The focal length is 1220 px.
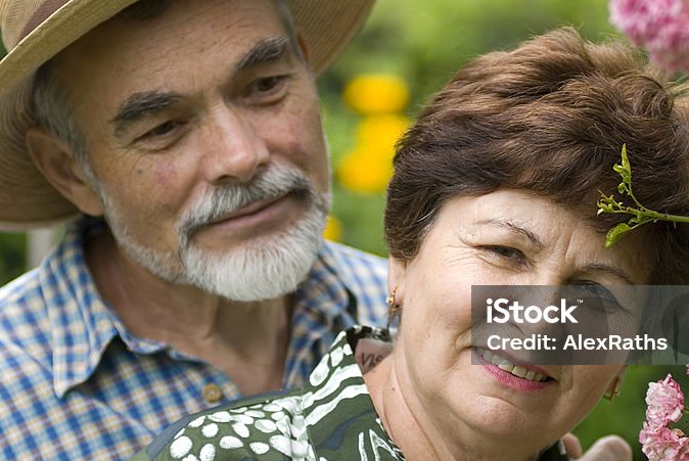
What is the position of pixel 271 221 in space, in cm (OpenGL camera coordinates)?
(-16, 2, -275)

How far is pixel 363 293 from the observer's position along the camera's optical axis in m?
3.25

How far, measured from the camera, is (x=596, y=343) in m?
2.00

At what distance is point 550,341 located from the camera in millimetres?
1928

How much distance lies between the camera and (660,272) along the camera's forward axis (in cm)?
205

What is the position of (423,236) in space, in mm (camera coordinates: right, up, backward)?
(134, -10, -2067)

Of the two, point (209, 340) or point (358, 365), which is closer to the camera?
point (358, 365)

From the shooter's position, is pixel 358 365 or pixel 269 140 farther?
pixel 269 140

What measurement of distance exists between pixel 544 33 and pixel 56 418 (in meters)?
1.32

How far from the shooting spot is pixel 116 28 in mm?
2659

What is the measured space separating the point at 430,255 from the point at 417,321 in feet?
0.37

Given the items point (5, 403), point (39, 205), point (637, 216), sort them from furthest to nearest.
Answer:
point (39, 205) → point (5, 403) → point (637, 216)

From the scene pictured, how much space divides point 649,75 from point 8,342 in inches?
60.0

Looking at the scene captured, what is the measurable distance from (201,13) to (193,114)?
224 mm

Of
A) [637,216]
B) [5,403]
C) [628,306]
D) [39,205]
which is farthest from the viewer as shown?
[39,205]

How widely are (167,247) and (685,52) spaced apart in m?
1.77

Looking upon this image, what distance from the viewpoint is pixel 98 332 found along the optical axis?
9.02ft

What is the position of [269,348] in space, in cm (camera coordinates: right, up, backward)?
(-18, -29, -300)

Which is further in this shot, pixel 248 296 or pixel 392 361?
pixel 248 296

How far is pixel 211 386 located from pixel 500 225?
1097 mm

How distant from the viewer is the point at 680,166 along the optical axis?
2.02 meters

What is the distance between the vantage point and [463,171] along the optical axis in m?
2.00

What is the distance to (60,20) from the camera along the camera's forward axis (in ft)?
8.28
